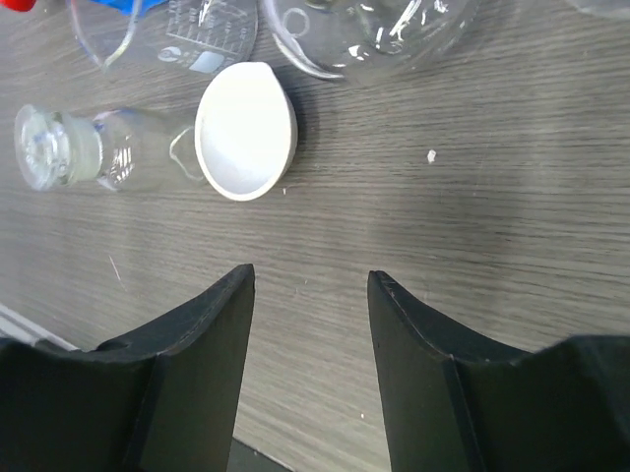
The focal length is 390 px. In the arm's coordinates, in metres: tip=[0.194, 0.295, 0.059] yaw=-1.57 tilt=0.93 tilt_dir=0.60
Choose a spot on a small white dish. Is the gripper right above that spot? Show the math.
Small white dish: pixel (246, 127)
Going straight down, the gripper lands at: (366, 262)
Gap right in the image ≈ -0.058 m
Gap up in the image ≈ 0.064 m
Image right, in the arm's axes = (cos(yaw), sin(yaw)) = (cos(-1.57), sin(-1.57)) = (0.001, -1.000)
Image up, in the arm's axes = (-sin(yaw), cos(yaw)) = (1.000, 0.001)
Move = gap right * image right + gap up * image up = -0.058 * (0.001, -1.000) + 0.064 * (1.000, 0.001) = (0.064, 0.058) m
New position = tip + move = (0.194, 0.295) + (0.064, 0.058) = (0.258, 0.353) m
Length of the move = sqrt(0.064^2 + 0.058^2) = 0.086 m
Lined up (within 0.02 m)? 0.086 >= 0.02, so no
